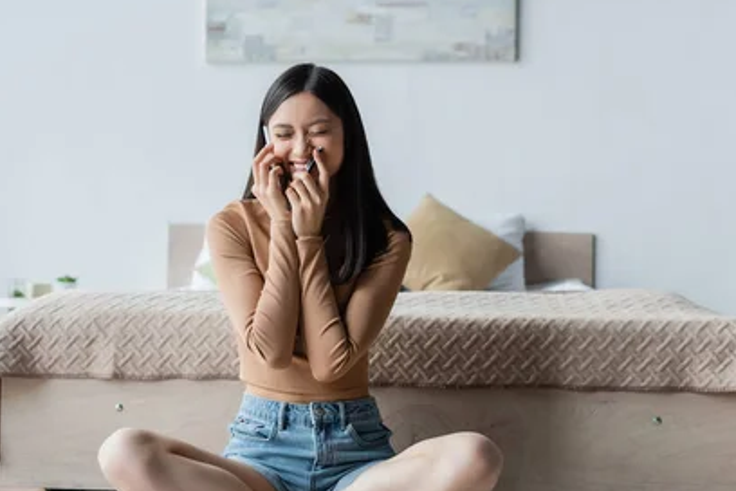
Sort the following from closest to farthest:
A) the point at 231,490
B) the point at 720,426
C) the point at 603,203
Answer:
the point at 231,490, the point at 720,426, the point at 603,203

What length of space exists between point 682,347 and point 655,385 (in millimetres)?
102

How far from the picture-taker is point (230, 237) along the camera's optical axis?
6.94ft

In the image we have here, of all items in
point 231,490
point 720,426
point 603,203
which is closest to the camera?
point 231,490

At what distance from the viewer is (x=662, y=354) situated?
246 centimetres

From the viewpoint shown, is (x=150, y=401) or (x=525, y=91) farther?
(x=525, y=91)

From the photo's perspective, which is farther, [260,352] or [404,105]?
[404,105]

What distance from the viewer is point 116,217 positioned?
4.48 metres

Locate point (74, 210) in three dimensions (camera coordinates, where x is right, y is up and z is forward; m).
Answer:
(-1.18, 0.14, 4.49)

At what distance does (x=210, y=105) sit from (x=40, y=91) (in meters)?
0.70

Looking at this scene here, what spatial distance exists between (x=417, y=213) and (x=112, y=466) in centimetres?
244

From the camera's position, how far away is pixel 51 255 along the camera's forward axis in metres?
4.47

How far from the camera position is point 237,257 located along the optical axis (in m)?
2.09

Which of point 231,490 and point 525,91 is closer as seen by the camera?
point 231,490

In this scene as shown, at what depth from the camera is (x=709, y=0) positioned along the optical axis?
441 cm

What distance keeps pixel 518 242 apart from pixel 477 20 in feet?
2.93

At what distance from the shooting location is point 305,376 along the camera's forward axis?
2.02m

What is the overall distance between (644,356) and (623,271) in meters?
2.00

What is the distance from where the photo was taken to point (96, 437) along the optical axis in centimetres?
250

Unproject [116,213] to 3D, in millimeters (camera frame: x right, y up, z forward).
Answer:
(-1014, 128, 4484)

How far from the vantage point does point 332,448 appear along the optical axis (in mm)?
1984

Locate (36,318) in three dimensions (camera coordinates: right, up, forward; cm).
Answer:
(-76, -17, 253)

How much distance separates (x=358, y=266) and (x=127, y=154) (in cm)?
263
